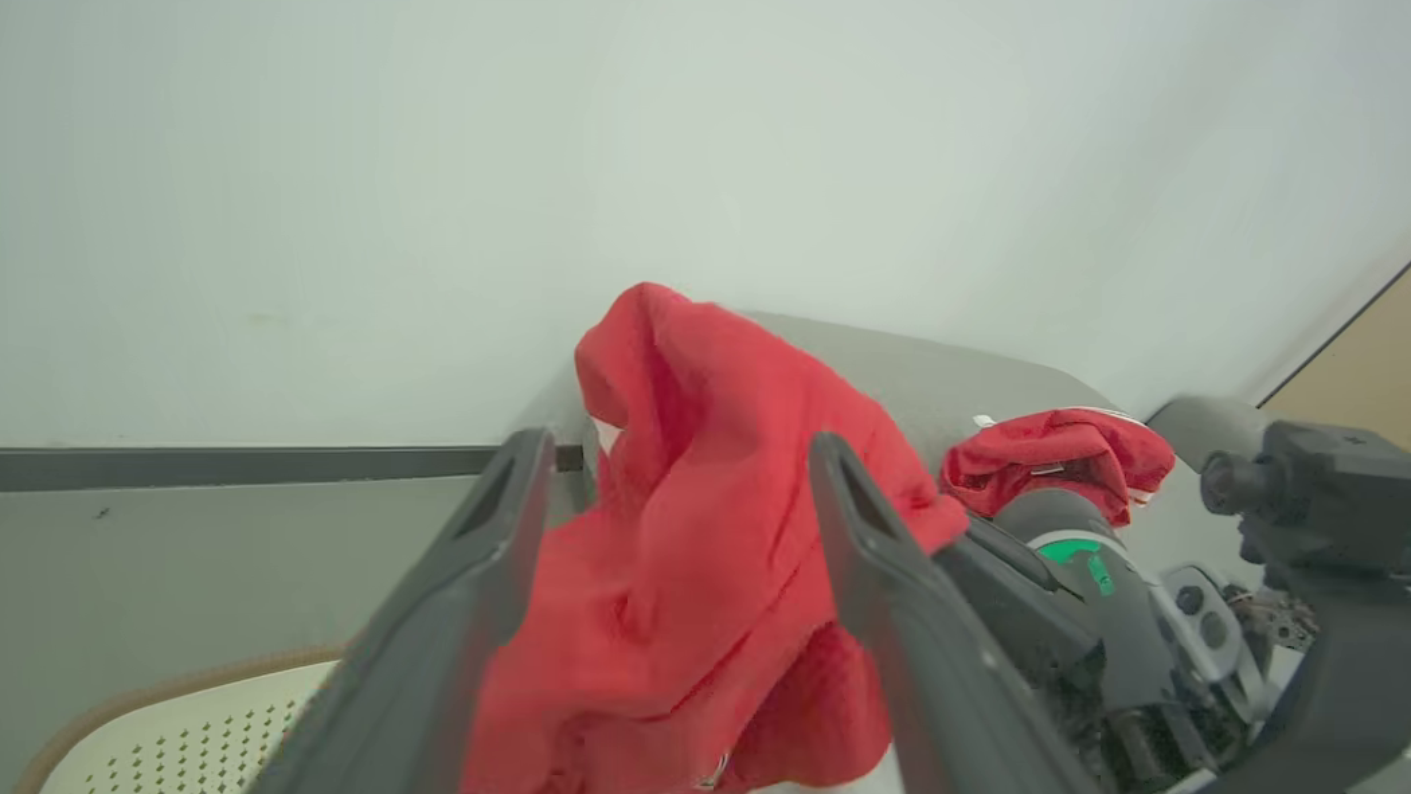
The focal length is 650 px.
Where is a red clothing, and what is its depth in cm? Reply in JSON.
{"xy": [1085, 450], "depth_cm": 52.7}
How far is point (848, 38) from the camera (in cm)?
61.9
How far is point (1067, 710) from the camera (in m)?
0.183
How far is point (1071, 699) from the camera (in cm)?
18.7
